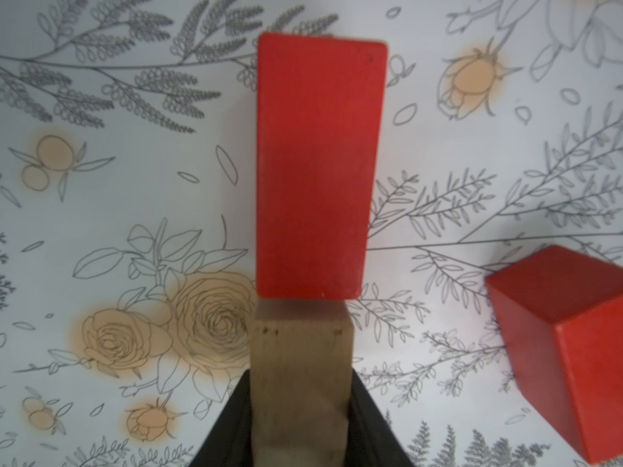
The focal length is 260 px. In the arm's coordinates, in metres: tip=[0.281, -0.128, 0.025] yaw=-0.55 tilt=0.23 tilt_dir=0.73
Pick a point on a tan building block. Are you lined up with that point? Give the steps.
Tan building block: at (301, 364)
Spot straight below the gripper: (295, 380)
Error right in the picture ≈ 0.000 m
Error up in the picture ≈ 0.022 m
Picture right, in the arm's axes = (cos(yaw), sin(yaw)) = (cos(-0.55), sin(-0.55)) = (0.853, -0.523)
Picture up, in the arm's axes = (-sin(yaw), cos(yaw)) = (0.523, 0.853)
Move = error right · picture right + error up · picture up = 0.000 · (0.853, -0.523) + 0.022 · (0.523, 0.853) = (0.012, 0.019) m
Goal = tip + move = (0.281, -0.128) + (0.012, 0.019) = (0.293, -0.109) m
Distance to move = √(0.012² + 0.019²) = 0.022 m
Lined up (within 0.02 m)? 0.022 ≥ 0.02, so no
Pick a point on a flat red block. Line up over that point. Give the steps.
Flat red block: at (318, 170)
Spot straight below the gripper: (295, 380)
Error right in the picture ≈ 0.005 m
Error up in the picture ≈ 0.071 m
Picture right, in the arm's axes = (cos(yaw), sin(yaw)) = (cos(-0.55), sin(-0.55)) = (0.853, -0.523)
Picture up, in the arm's axes = (-sin(yaw), cos(yaw)) = (0.523, 0.853)
Move = error right · picture right + error up · picture up = 0.005 · (0.853, -0.523) + 0.071 · (0.523, 0.853) = (0.041, 0.058) m
Goal = tip + move = (0.281, -0.128) + (0.041, 0.058) = (0.322, -0.070) m
Distance to move = √(0.041² + 0.058²) = 0.071 m
Already lined up (within 0.02 m)? 0.071 ≥ 0.02, so no
